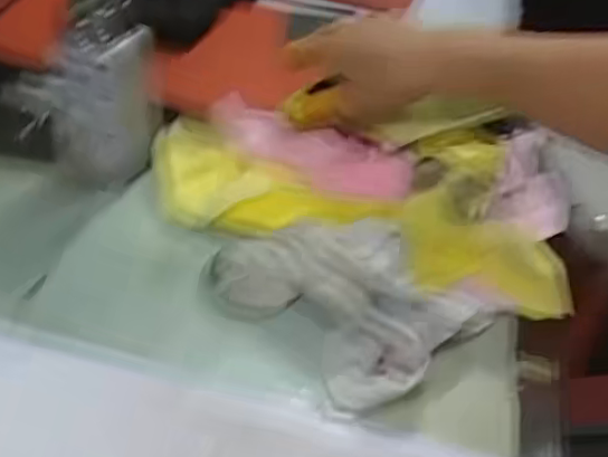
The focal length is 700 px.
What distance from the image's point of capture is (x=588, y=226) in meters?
0.91

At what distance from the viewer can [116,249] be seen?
0.47 m

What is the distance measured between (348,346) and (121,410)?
0.427 ft

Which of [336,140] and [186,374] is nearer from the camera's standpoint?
[186,374]

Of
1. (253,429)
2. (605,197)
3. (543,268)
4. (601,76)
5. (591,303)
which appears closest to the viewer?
(253,429)

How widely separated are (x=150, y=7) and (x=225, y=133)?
285mm

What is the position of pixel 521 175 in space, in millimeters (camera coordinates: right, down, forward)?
(167, -40, 536)

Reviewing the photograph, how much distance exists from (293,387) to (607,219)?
0.66m

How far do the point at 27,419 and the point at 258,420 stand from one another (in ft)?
0.39

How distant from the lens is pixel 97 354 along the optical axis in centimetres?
39.6

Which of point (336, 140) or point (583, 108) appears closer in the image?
point (583, 108)

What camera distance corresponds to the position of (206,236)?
1.580ft

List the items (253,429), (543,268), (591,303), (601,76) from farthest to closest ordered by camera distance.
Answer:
(591,303)
(543,268)
(601,76)
(253,429)

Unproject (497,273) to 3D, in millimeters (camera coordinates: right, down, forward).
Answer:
(128, 29, 458)

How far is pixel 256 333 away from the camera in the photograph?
0.42 meters

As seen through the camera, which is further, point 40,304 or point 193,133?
point 193,133

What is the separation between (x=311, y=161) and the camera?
0.51 metres

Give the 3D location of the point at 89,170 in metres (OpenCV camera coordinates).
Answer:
(-0.158, -0.043, 0.517)

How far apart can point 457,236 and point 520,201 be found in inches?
3.62

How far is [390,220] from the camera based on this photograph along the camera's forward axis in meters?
0.46

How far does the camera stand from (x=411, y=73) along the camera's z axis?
0.45m

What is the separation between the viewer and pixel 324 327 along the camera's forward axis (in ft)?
1.36

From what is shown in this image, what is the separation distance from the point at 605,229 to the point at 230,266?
25.59 inches
